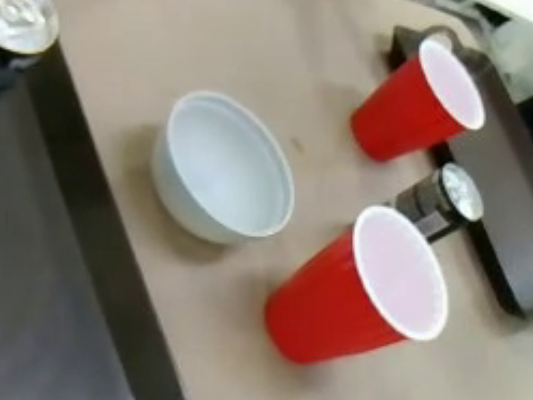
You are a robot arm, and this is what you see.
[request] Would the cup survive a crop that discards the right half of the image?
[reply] no
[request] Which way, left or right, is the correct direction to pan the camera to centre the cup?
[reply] right
